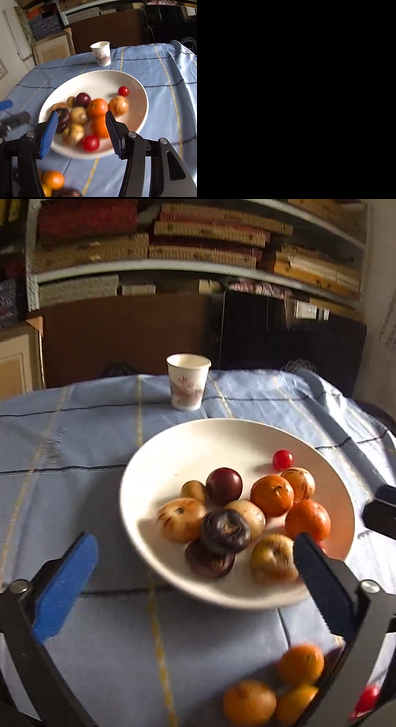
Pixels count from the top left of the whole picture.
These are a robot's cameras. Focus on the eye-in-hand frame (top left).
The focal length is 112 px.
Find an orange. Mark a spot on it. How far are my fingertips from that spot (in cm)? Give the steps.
Where the fingertips would meet: pixel (83, 115), depth ~ 12.9 cm
Orange: pixel (98, 107), depth ~ 21.4 cm
Forward = object depth - fingertip depth = 21.4 - 12.9 = 8.5 cm
Right of the fingertips ~ 2.9 cm
Down from the fingertips ~ 0.9 cm
Total distance = sqrt(forward**2 + right**2 + down**2) = sqrt(8.5**2 + 2.9**2 + 0.9**2) = 9.0 cm
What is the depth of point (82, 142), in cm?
17.2
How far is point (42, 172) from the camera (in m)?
0.166
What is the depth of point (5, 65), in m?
1.176
